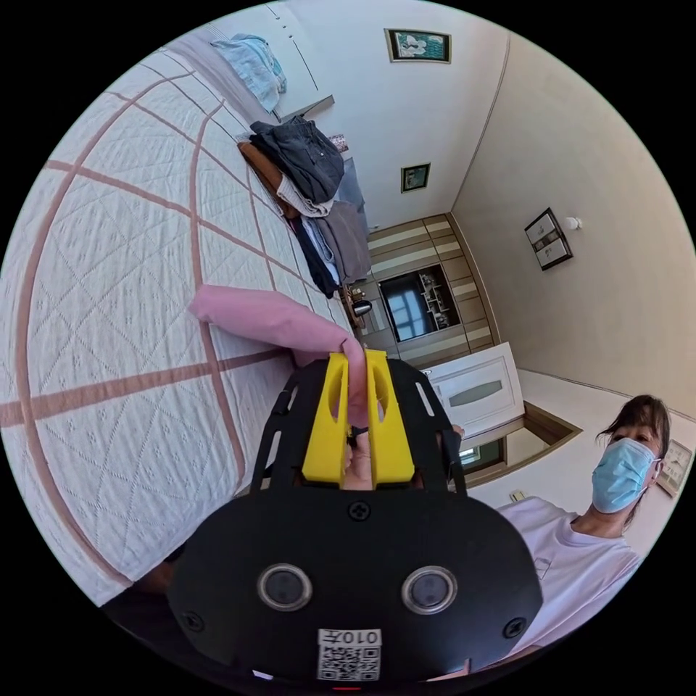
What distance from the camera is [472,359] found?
7.047 ft

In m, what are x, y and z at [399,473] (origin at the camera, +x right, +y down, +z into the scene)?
(0.016, 0.040, 0.061)

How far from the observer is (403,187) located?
2580mm

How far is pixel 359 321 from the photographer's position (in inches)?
112.12

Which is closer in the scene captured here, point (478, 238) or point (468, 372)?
point (468, 372)

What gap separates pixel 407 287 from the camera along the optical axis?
3.87 metres

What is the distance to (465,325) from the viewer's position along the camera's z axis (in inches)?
143.30

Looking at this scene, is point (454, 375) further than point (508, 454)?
No

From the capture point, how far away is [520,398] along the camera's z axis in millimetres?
1927

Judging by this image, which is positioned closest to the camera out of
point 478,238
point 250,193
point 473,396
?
point 250,193

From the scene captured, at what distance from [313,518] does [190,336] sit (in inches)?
8.24

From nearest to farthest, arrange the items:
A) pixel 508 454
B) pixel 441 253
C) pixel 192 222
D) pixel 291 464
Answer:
pixel 291 464 < pixel 192 222 < pixel 508 454 < pixel 441 253

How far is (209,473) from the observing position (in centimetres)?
15.0

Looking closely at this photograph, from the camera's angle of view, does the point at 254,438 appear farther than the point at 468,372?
No

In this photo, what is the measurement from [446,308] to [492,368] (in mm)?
2014

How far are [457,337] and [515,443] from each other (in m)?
2.27

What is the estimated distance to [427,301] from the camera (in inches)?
150.32

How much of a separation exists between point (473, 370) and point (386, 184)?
2.97 metres

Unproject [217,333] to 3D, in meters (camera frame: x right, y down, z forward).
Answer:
(-0.158, -0.026, 0.210)

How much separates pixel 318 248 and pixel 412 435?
0.72 meters

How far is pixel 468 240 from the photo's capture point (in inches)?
132.74

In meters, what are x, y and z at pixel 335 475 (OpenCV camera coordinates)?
(-0.005, 0.040, 0.061)

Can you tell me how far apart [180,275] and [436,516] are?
0.909 feet
